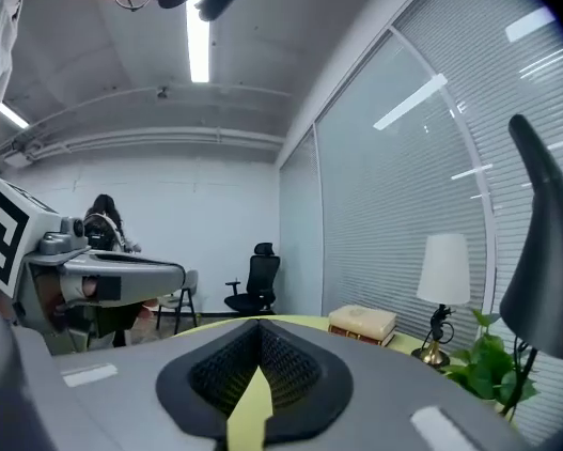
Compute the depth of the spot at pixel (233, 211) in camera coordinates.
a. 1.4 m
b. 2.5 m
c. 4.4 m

b.

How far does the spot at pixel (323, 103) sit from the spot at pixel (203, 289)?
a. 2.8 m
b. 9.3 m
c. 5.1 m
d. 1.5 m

a.

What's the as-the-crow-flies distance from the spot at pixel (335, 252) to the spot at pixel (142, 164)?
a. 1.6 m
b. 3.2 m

b.

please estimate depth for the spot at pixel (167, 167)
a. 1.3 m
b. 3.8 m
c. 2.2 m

c.

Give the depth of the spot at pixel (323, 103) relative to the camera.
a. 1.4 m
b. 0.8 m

a.

